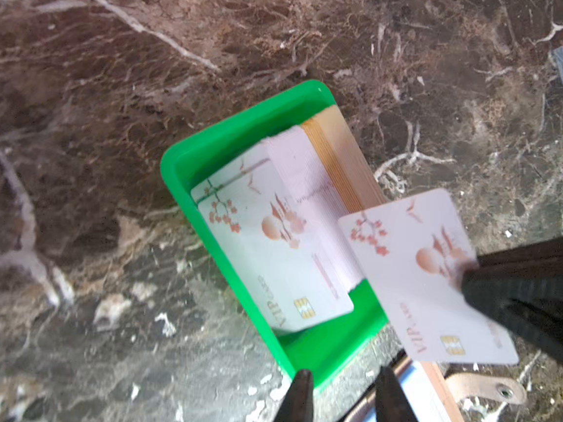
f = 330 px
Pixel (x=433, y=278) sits 0.133 m from the camera.
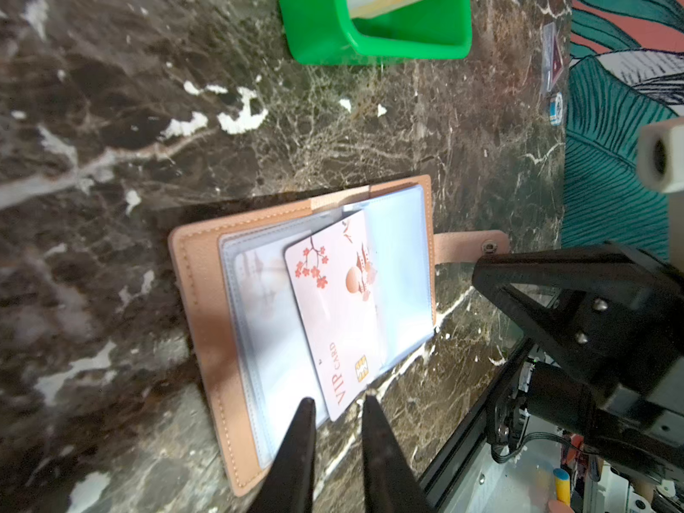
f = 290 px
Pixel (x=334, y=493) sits 0.167 m from the camera.
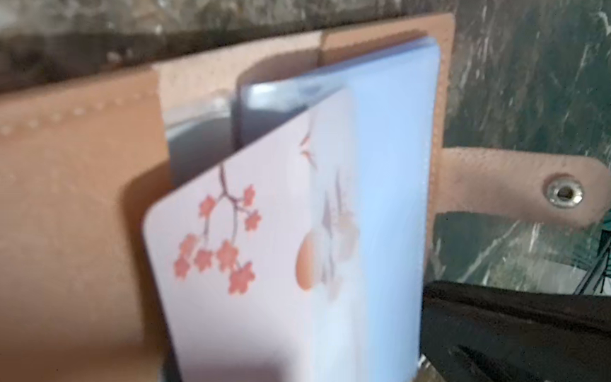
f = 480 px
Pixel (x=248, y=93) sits 0.083 m from the camera.
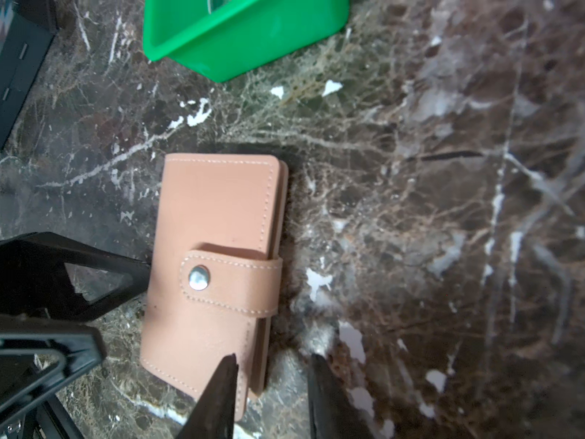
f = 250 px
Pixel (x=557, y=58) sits 0.081 m from the camera.
